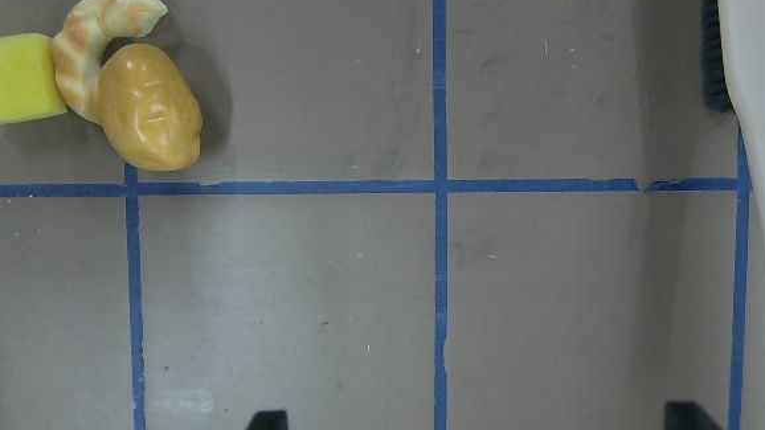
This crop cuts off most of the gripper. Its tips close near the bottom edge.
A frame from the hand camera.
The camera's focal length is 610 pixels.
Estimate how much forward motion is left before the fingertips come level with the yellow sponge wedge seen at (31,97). 11.9 inches.
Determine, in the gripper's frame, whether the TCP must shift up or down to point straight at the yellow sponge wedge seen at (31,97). You'd move up.
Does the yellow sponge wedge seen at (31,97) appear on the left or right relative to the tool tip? Going by the photo, left.
